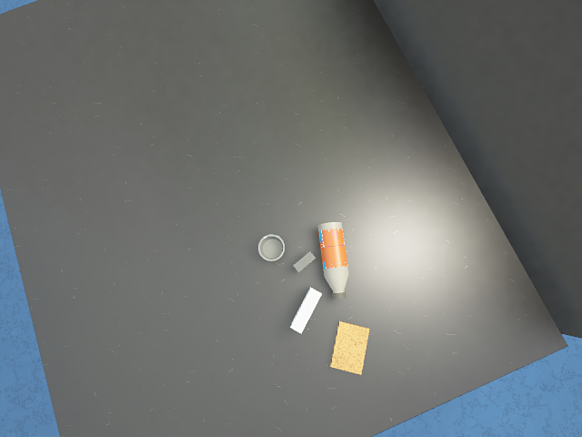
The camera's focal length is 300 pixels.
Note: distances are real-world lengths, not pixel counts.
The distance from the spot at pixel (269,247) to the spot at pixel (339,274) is 18cm.
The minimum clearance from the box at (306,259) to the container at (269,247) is 3cm.
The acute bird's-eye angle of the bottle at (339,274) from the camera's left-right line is 84 degrees.
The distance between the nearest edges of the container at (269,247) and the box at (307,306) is 10cm.
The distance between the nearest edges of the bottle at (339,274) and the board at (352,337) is 5cm.
